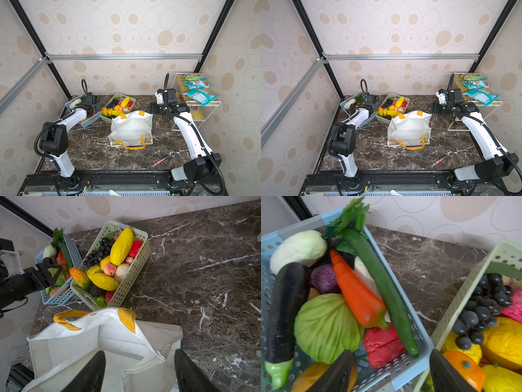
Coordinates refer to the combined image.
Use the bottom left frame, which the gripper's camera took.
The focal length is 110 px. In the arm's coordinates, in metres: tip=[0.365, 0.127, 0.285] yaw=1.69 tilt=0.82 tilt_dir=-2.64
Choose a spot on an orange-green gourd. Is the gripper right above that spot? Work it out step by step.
Orange-green gourd: at (80, 277)
Spot straight below the gripper: (171, 334)
Offset right in the picture ≈ -0.301 m
Offset up in the picture ≈ 0.188 m
Picture right, in the arm's axes = (cos(yaw), sin(yaw)) = (cos(1.69), sin(1.69)) = (-0.119, 0.993)
Picture up, in the arm's axes = (-sin(yaw), cos(yaw)) = (-0.993, -0.119)
Move = offset right × picture right + offset up × picture up = -0.301 × (-0.119, 0.993) + 0.188 × (-0.993, -0.119) = (-0.151, -0.321) m
Goal = tip + move = (0.365, 0.127) + (-0.151, -0.321) = (0.214, -0.194) m
Distance to move = √((-0.151)² + (-0.321)²) = 0.355 m
Lined up (within 0.02 m)? 0.355 ≥ 0.02, so no
